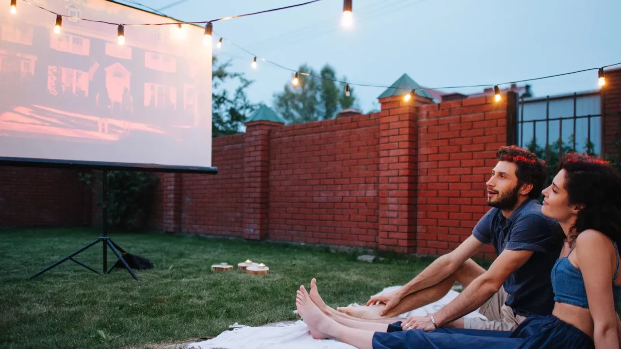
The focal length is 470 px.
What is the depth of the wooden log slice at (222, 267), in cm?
532.0
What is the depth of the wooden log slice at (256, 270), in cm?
506.2
